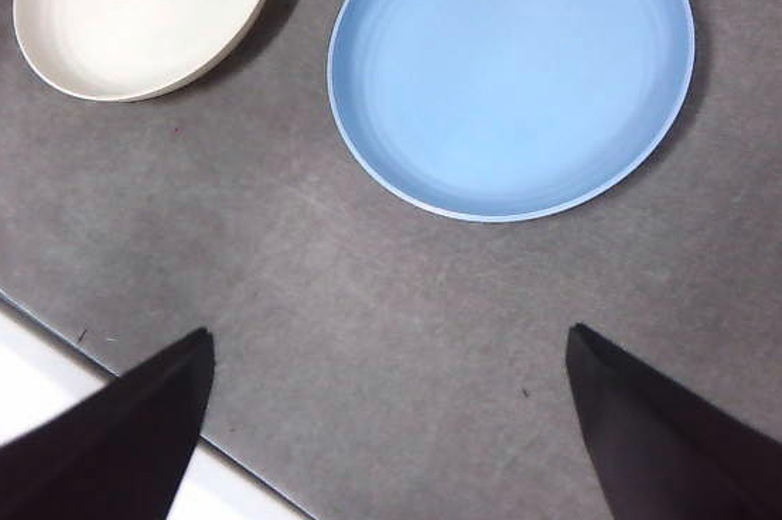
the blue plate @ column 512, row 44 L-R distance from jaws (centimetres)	right by 7.2
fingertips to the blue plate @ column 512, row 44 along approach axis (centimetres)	28.0
